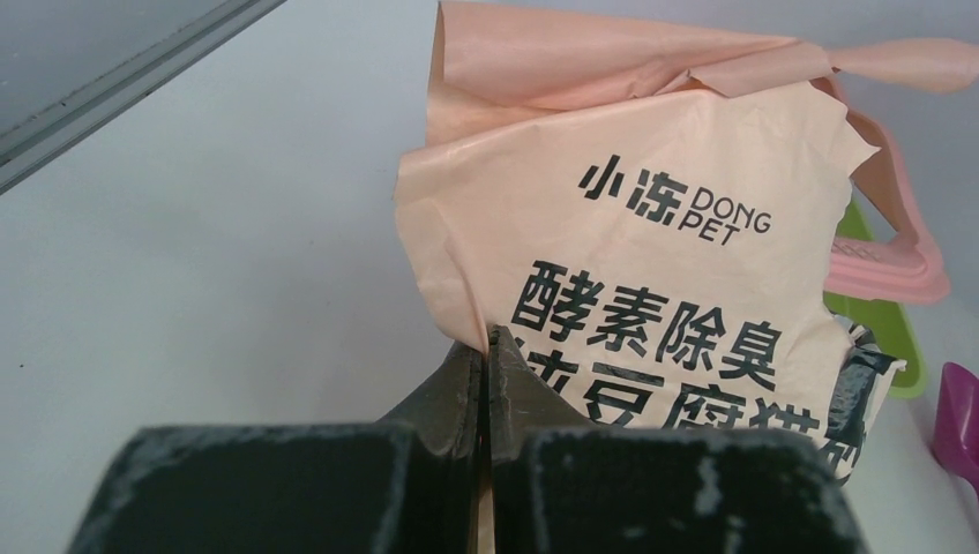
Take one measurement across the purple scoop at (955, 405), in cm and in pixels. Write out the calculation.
Actual size ~ 11.2 cm
Endpoints: (955, 364), (955, 473)
Size in the image = 473 - 364 = 109 px
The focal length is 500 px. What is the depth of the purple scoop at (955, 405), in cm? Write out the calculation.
Distance = focal length * actual size / size in the image = 500 * 11.2 / 109 = 51.4 cm
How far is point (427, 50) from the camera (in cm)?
50.6
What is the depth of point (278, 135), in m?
0.37
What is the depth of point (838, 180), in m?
0.17
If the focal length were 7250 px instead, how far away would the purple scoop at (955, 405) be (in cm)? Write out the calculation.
Distance = focal length * actual size / size in the image = 7250 * 11.2 / 109 = 745.0 cm
